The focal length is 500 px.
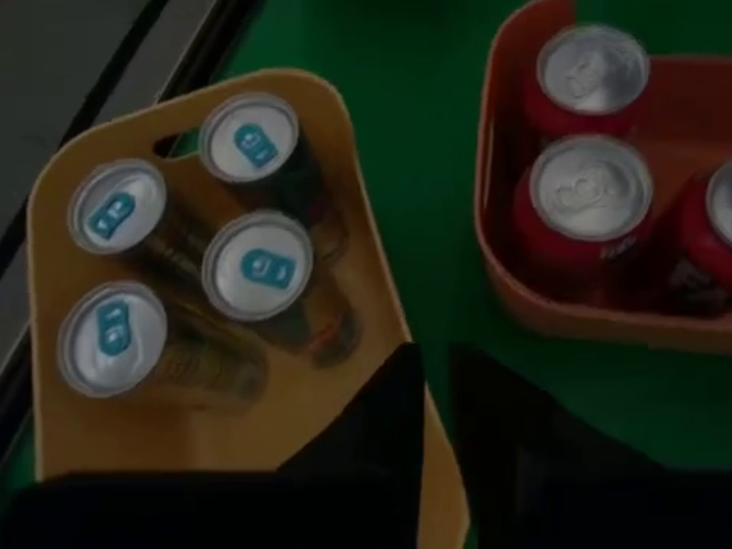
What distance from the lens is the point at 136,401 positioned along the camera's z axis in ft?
0.762

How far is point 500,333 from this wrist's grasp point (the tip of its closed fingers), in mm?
240

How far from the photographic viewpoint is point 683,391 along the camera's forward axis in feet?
0.999

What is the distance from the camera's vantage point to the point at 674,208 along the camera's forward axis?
243 millimetres

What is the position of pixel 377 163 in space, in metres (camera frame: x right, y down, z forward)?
(0.009, -0.088, 0.393)

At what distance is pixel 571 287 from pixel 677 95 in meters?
0.167

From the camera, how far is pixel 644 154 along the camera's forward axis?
355 mm

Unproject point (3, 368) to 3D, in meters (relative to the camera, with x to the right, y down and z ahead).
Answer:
(-0.266, 0.069, 0.368)

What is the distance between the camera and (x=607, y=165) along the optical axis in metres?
0.231

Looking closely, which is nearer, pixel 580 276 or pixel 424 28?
pixel 580 276

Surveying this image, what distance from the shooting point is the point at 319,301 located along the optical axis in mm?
246

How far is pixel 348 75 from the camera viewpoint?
42.6cm

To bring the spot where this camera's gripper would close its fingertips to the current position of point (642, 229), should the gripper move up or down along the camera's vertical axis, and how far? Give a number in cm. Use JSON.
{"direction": "up", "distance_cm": 4.1}

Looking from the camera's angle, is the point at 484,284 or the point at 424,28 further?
the point at 424,28

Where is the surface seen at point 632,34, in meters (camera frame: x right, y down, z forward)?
(0.218, -0.197, 0.395)

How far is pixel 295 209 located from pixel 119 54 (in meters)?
1.719

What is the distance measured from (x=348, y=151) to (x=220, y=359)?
0.143m

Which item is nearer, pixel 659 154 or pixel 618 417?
pixel 618 417

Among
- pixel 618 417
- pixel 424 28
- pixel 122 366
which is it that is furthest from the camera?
pixel 424 28

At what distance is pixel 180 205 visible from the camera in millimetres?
267

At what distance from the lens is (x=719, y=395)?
0.300 m

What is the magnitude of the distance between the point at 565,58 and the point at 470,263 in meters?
0.148

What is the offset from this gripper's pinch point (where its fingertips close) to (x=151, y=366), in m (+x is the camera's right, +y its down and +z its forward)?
(-0.108, 0.021, 0.111)

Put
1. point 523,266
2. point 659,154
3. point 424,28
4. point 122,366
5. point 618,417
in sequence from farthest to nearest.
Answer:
point 424,28 → point 659,154 → point 618,417 → point 523,266 → point 122,366

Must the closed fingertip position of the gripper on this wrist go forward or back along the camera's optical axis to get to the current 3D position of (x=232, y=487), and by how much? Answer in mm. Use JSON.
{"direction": "back", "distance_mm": 74}

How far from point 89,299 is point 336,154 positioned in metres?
0.159

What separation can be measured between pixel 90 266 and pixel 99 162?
62mm
